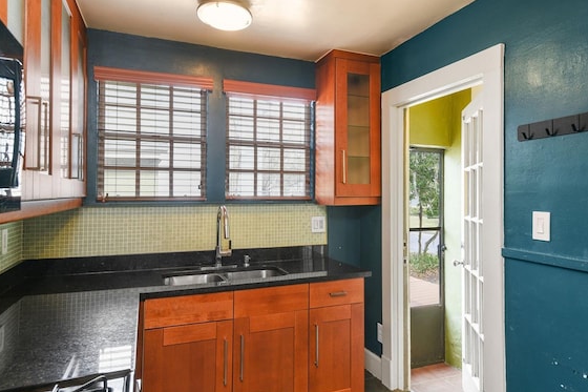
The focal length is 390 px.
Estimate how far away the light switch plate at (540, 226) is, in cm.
169.7
